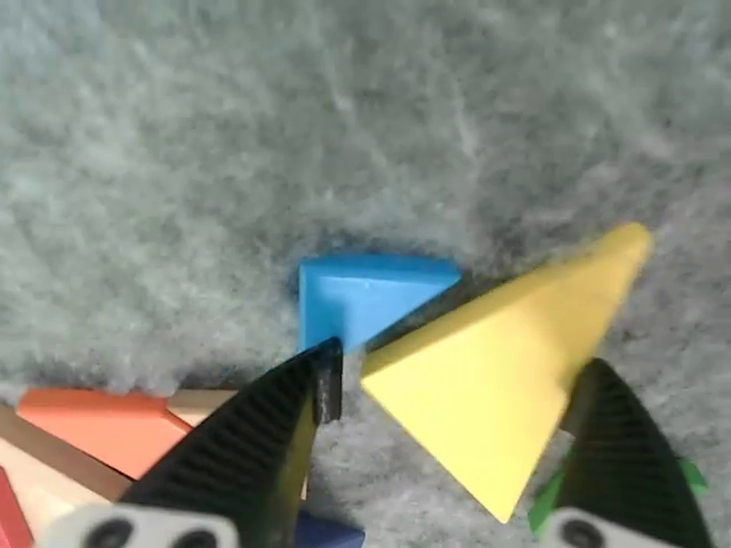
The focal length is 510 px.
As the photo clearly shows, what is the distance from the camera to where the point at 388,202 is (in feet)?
0.355

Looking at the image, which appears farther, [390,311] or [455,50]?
[390,311]

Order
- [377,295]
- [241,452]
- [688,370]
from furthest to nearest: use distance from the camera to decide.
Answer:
1. [688,370]
2. [377,295]
3. [241,452]

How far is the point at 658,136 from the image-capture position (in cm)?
10.1

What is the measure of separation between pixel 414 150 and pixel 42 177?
7.5 cm

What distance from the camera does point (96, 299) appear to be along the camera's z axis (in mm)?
119

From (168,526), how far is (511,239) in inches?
3.27

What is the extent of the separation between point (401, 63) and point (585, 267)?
0.179 ft

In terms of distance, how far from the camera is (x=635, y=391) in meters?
0.136

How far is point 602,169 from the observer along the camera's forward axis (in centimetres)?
10.5

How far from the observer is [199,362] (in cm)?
13.0

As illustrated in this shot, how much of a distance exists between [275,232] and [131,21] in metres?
0.046

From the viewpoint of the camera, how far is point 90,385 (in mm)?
132

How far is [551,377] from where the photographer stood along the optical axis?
0.118 meters

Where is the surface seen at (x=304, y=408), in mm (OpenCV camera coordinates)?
(-15, 27, 104)

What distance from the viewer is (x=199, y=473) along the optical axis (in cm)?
8.2

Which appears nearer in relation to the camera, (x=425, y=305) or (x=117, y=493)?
(x=425, y=305)

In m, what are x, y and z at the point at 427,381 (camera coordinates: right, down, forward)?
(0.012, 0.025, 0.118)

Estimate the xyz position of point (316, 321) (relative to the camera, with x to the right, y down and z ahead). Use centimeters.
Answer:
(-1.3, 1.1, 11.6)

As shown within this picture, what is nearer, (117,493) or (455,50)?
(455,50)

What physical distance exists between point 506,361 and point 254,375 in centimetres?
6.3

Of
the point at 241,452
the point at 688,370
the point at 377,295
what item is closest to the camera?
the point at 241,452

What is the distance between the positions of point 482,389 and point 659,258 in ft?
0.161
